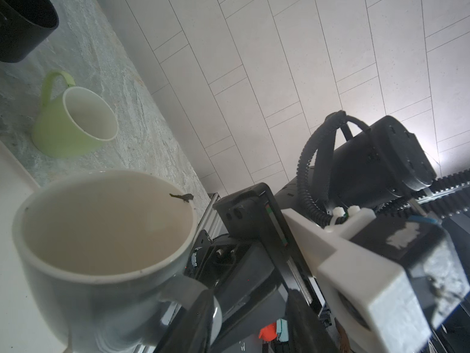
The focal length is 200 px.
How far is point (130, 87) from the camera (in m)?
0.576
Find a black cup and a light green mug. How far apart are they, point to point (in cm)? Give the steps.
Black cup: pixel (17, 19), depth ≈ 27.2 cm
Light green mug: pixel (81, 135), depth ≈ 29.6 cm
Difference across the image ≈ 15.6 cm
Depth difference = 29.6 - 27.2 = 2.4 cm
Straight-line distance = √(difference across the image² + depth difference²) = √(15.6² + 2.4²) = 15.8 cm
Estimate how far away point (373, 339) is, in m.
0.073
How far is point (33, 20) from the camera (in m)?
0.321
